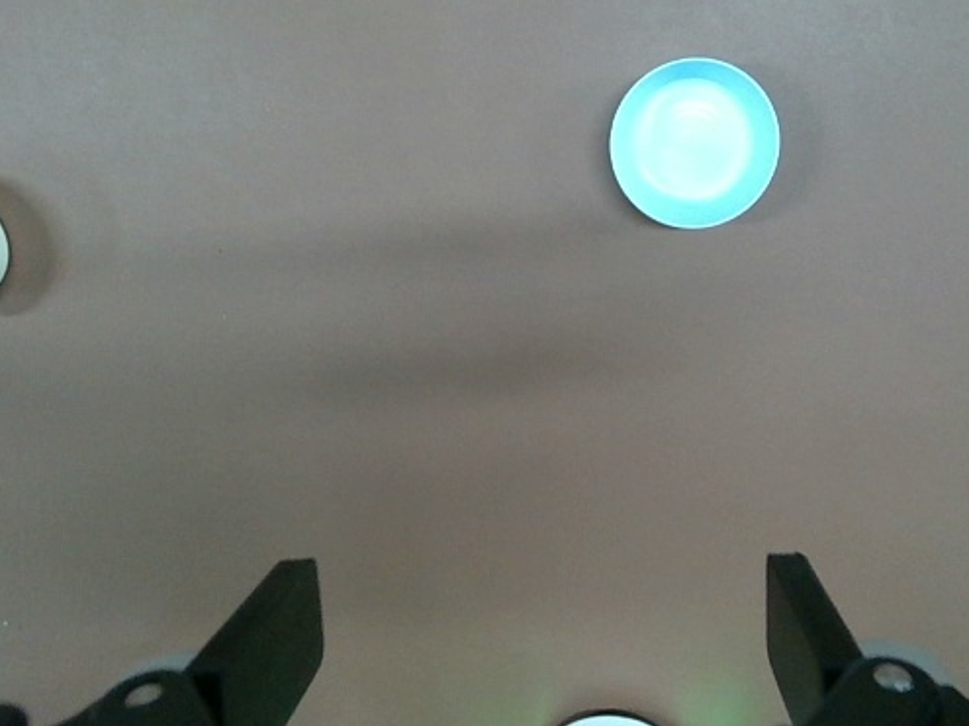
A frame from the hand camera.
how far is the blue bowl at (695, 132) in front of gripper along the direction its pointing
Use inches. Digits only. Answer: 16.5
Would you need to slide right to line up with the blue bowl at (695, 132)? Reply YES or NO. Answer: YES
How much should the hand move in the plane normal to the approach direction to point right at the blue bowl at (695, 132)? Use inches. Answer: 3.6 right; 5.2 up
